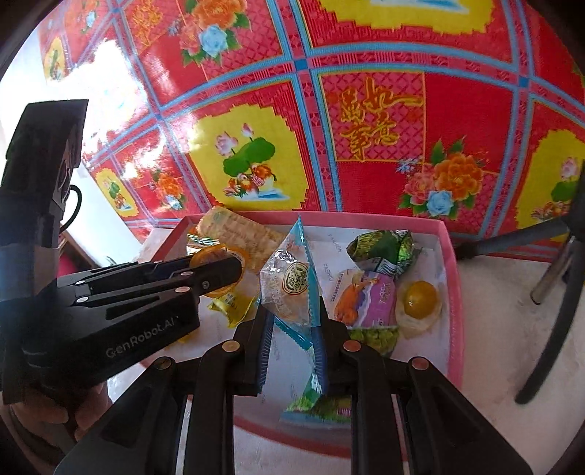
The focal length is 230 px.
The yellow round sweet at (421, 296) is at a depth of 136mm.
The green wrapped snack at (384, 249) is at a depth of 151mm.
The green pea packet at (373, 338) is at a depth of 118mm.
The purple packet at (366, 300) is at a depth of 145mm.
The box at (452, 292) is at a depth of 123mm.
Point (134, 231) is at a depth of 388mm.
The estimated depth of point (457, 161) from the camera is 117mm.
